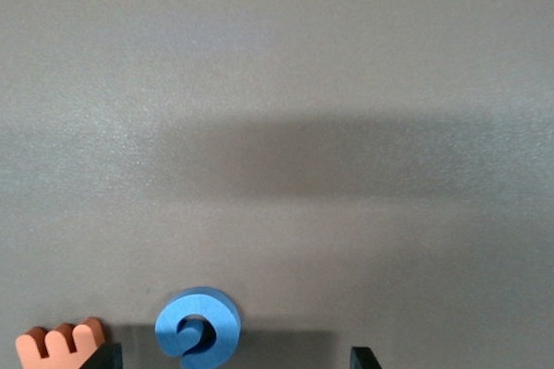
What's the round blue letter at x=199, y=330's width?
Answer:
About 3.3 cm.
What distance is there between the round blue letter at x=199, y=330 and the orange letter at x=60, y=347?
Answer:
About 5.5 cm.
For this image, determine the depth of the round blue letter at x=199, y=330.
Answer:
About 15.1 cm.
